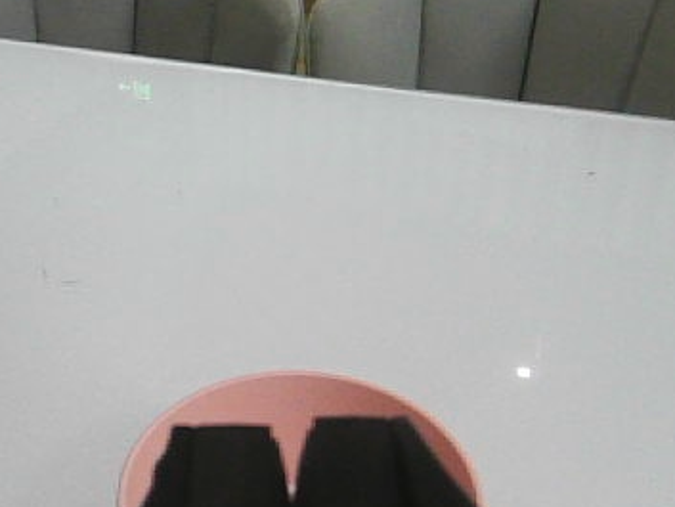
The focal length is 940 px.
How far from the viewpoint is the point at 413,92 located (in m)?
0.871

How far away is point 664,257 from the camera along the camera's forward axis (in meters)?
0.635

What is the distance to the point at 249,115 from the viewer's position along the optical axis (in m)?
0.809

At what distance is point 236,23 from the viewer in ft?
3.656

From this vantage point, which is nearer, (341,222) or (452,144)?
(341,222)

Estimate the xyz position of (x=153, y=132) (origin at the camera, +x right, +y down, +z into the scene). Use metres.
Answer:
(-0.152, -0.100, 0.767)

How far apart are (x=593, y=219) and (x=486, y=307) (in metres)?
0.148

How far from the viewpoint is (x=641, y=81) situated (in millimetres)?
1047

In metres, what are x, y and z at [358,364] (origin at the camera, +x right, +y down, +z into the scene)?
(0.011, 0.060, 0.515)

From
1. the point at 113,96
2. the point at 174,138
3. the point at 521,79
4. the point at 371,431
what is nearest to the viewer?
the point at 371,431

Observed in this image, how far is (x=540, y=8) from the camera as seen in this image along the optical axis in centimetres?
110.6

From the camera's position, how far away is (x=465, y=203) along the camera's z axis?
2.256ft

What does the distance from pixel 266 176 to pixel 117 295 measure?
19.1 centimetres

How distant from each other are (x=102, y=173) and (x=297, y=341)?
25.5cm

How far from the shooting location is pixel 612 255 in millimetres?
634

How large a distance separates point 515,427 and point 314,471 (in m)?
0.396

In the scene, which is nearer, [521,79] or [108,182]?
[108,182]

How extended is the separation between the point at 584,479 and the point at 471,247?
21.2 cm

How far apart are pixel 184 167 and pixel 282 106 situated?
14.9 cm

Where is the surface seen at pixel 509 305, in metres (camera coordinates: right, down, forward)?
(0.103, 0.031, 0.574)

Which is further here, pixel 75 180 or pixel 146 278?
pixel 75 180

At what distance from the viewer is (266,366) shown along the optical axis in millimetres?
508

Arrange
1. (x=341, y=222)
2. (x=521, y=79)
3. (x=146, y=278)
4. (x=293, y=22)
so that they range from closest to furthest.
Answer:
(x=146, y=278)
(x=341, y=222)
(x=293, y=22)
(x=521, y=79)
